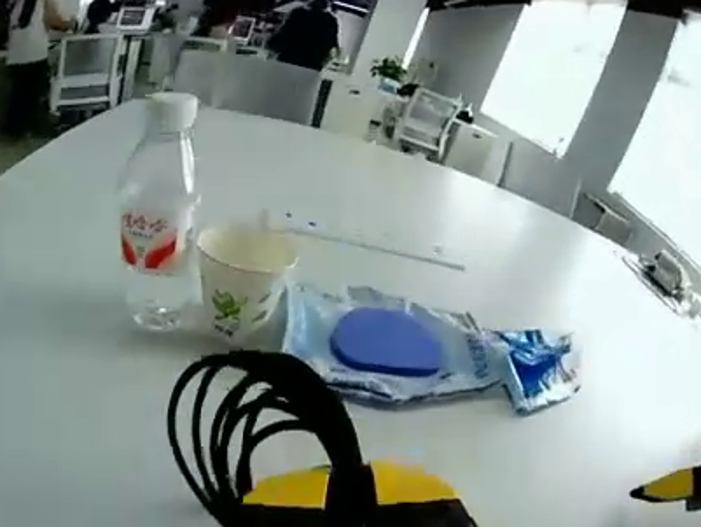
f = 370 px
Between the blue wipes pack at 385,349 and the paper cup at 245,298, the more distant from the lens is the blue wipes pack.
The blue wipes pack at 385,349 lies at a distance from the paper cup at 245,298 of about 13 centimetres.
